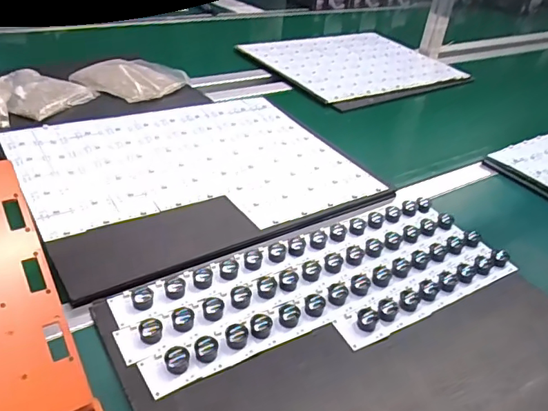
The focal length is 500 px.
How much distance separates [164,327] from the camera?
500mm

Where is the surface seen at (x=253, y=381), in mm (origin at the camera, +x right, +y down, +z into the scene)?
(-19, 160, 459)

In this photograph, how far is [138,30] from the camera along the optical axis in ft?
4.679

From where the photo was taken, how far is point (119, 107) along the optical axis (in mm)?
882

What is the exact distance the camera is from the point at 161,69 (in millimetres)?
1020

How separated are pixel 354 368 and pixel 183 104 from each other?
24.85 inches

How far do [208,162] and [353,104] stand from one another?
0.399 m

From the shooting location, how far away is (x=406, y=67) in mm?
1242

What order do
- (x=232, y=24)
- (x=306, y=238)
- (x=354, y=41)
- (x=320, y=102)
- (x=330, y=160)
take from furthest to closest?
(x=232, y=24)
(x=354, y=41)
(x=320, y=102)
(x=330, y=160)
(x=306, y=238)

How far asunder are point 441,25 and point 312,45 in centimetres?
33.1

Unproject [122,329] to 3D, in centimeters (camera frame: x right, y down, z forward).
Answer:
(-14.9, 12.3, 49.6)

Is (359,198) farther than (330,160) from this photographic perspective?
No

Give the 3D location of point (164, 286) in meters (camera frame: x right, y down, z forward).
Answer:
(-0.117, 0.087, 0.538)

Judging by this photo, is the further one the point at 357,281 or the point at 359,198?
the point at 359,198

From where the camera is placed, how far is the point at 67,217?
0.611 metres

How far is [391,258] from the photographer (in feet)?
2.054

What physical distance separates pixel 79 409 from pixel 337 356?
242 mm

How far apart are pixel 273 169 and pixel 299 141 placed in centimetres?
10.6

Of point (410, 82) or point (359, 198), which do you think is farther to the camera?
point (410, 82)

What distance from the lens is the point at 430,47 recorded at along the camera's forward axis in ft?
4.385

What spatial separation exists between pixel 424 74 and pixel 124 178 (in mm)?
811

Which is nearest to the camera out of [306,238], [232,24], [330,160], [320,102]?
[306,238]

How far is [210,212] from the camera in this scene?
65.8 centimetres
